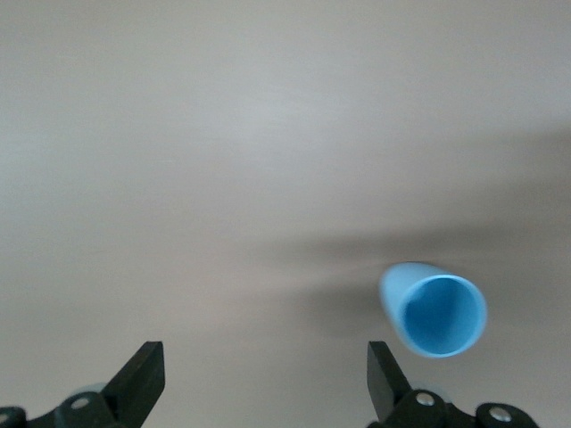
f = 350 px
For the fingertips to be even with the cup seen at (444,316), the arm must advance 7.6 inches.
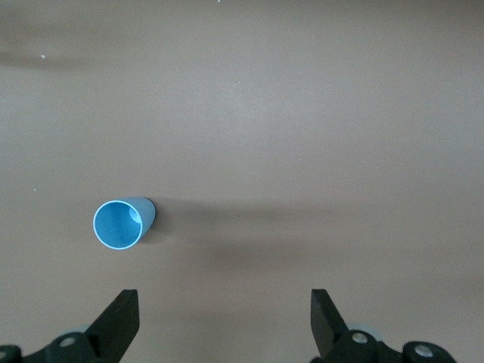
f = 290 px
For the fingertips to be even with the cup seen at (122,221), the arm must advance 14.5 inches.
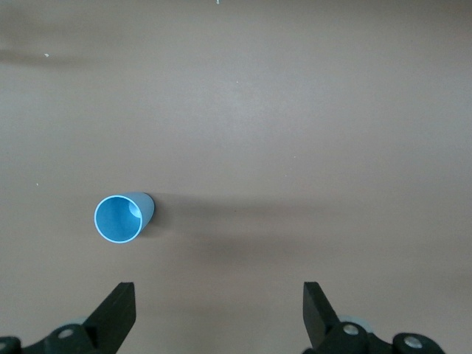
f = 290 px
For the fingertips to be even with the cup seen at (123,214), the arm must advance 14.7 inches.
